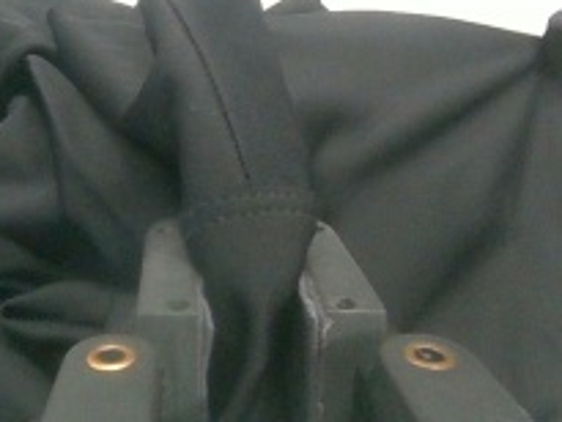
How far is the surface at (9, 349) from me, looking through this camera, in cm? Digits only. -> 13.1
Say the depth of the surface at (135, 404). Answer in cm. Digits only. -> 6.2
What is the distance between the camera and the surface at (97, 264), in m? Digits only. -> 0.144
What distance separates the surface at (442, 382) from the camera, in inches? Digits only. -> 2.8
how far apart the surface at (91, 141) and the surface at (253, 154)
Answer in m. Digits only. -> 0.060
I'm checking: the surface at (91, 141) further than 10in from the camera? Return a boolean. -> False
